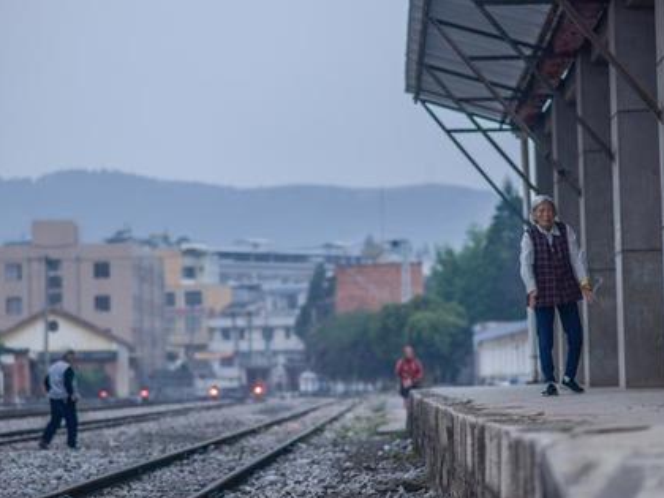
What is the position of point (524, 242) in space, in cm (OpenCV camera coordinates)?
(166, -5, 1432)

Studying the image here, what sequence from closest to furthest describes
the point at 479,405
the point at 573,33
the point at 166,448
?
1. the point at 479,405
2. the point at 573,33
3. the point at 166,448

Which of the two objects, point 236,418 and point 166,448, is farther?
point 236,418

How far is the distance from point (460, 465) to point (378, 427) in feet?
85.5

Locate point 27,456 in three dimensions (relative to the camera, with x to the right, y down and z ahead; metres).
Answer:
(-4.64, 3.16, 25.24)

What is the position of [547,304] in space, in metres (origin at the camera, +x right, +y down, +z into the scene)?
(1.87, 0.48, 14.36)

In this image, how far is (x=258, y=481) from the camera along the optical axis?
1993cm

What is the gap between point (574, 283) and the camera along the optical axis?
47.4ft

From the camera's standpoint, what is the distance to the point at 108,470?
2167cm

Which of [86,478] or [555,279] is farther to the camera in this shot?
[86,478]

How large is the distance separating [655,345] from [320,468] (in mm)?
4908

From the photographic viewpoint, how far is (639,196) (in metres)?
20.3

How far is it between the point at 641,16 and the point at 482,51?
6224 mm

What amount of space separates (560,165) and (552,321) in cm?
1235

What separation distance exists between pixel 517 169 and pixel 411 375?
347 inches

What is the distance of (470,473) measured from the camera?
989 centimetres

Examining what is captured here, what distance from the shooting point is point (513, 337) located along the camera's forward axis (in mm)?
67500

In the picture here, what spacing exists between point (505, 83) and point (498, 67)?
1.48 m

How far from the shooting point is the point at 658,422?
6.72 meters

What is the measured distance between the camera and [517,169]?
28752 millimetres

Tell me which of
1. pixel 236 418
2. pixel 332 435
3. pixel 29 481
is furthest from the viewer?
pixel 236 418

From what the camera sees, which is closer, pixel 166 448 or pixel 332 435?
pixel 166 448

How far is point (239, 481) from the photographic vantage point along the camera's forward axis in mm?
19567
